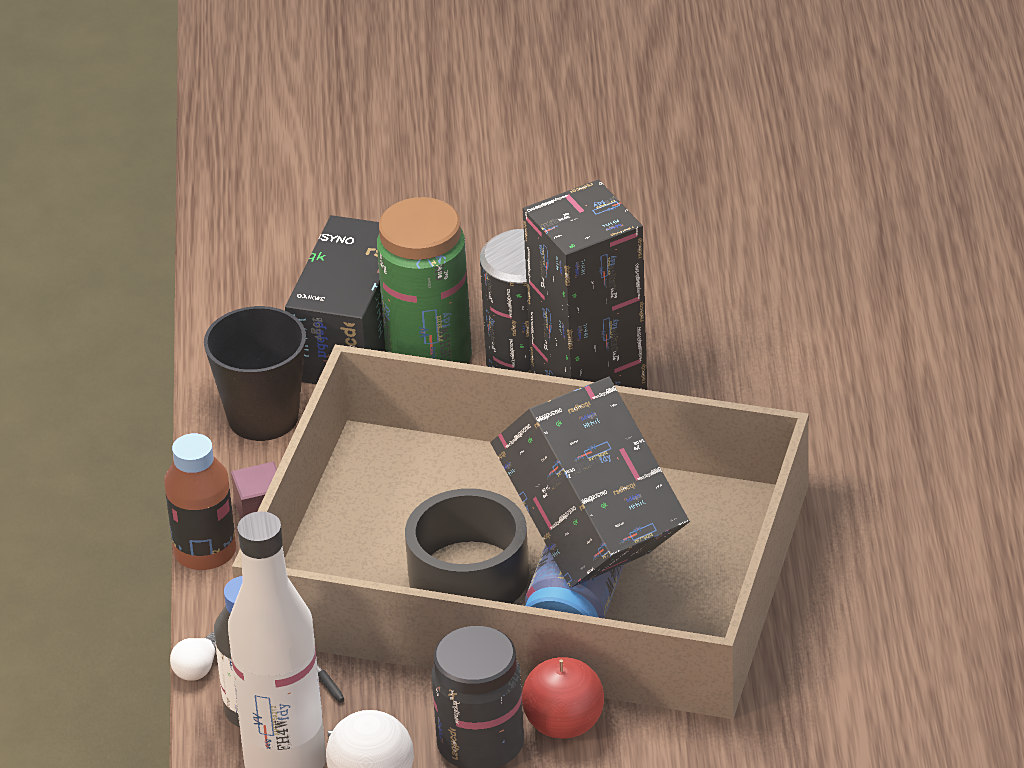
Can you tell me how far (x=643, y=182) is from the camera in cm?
351.8

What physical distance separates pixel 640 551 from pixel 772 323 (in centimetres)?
37.1

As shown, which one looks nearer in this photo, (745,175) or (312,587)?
(312,587)

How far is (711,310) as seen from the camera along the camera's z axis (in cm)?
338.6

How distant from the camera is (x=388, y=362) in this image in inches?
127.75

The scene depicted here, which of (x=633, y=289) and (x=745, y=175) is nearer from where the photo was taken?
(x=633, y=289)

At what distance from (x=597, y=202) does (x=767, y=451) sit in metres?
0.23

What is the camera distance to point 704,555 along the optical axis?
10.373 feet

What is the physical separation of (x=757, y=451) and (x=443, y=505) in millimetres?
250

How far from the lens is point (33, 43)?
16.504 ft

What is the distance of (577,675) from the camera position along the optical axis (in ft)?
9.84

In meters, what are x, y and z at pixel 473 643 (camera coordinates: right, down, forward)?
(-0.028, 0.186, 2.969)

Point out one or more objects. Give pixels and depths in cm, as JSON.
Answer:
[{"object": "box", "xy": [586, 287], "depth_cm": 317.1}, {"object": "jar", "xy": [477, 698], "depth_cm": 295.1}]

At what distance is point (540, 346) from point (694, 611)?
27.0 centimetres

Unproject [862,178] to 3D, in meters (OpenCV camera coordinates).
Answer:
(0.297, -0.174, 3.510)

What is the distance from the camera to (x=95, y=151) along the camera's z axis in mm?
4861

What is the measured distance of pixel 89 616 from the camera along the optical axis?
426.4 cm

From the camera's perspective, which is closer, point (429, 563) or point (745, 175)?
point (429, 563)
